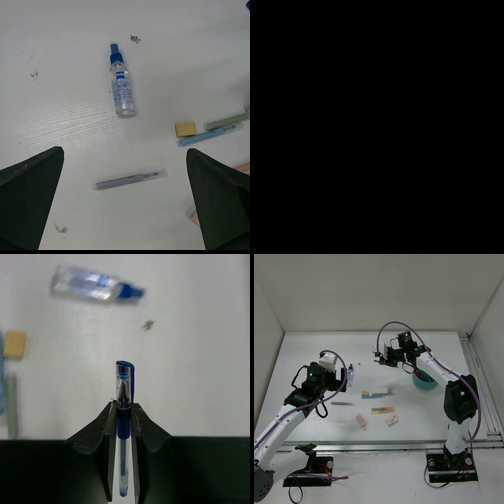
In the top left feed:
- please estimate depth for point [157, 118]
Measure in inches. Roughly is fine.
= 14
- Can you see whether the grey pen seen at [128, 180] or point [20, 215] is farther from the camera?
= grey pen seen at [128, 180]
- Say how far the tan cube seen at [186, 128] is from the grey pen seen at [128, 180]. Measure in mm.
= 129
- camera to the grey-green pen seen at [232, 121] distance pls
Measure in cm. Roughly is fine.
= 35
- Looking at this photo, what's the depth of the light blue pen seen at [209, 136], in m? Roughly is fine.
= 0.34
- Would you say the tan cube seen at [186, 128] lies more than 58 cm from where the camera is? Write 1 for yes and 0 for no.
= 0
